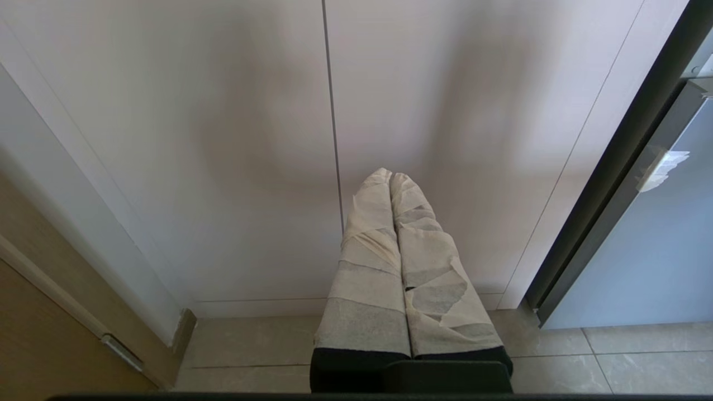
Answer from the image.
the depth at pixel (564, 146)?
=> about 69.7cm
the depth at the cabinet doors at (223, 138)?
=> about 65.4cm
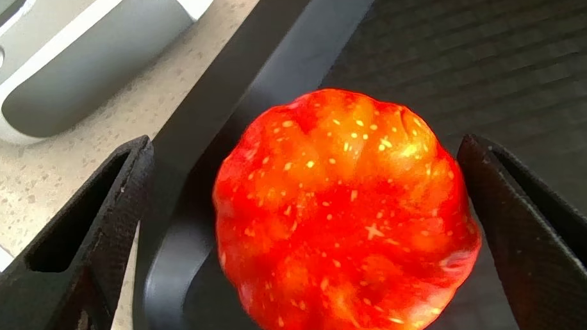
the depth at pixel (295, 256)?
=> about 11.3cm
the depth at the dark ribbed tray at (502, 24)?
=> about 20.0cm
